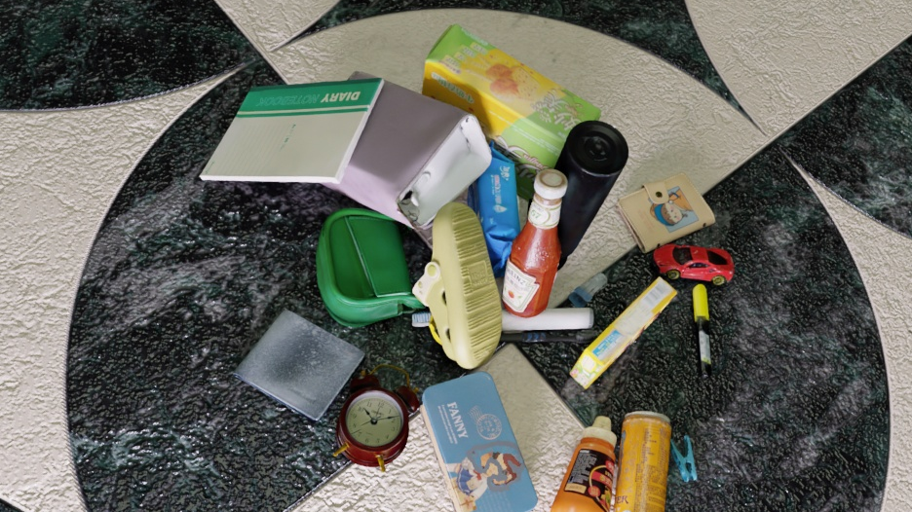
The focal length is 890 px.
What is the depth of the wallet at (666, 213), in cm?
118.5
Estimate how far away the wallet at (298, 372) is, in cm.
100.9
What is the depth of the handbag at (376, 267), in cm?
105.8
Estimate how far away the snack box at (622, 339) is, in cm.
107.2
